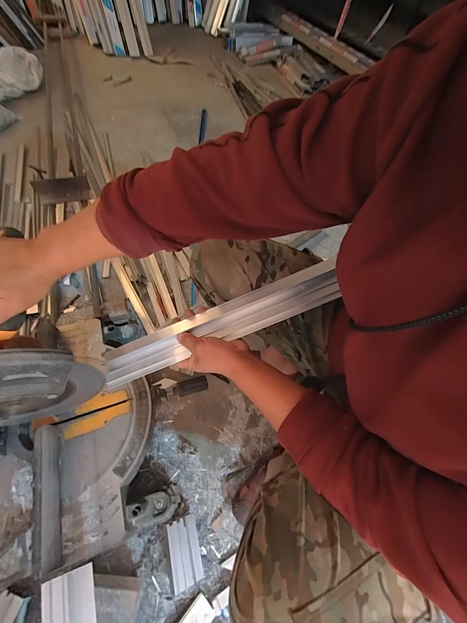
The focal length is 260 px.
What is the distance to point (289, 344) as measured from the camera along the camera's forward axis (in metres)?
0.477

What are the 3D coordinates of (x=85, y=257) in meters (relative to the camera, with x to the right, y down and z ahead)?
(-0.176, -0.064, 0.307)

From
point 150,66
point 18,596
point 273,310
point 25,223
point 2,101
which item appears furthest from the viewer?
point 150,66

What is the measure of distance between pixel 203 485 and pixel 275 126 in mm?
715

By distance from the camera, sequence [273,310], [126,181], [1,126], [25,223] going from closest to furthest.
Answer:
[126,181]
[273,310]
[25,223]
[1,126]

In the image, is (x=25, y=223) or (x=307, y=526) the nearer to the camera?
(x=307, y=526)

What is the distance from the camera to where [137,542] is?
1.838 ft

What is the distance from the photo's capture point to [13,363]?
12.13 inches

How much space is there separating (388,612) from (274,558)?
0.117m

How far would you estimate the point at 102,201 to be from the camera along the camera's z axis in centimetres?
27.2

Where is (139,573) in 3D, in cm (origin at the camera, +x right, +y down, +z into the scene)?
(-19.4, 53.9, 53.1)

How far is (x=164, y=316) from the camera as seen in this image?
32.99 inches

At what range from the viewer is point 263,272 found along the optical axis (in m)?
0.427

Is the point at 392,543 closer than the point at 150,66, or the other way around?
the point at 392,543

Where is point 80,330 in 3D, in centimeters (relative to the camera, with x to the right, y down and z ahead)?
(-39.4, 5.1, 66.4)

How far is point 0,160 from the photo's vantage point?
120.4 centimetres

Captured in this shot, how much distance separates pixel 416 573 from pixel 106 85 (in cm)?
271.5

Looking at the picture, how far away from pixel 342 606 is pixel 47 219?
122.4cm

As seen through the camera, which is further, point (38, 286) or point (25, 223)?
point (25, 223)

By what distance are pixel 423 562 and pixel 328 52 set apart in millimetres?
2663

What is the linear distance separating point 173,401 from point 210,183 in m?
0.621

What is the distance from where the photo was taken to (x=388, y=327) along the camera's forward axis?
0.210m

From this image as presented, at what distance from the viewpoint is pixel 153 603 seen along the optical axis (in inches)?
20.31
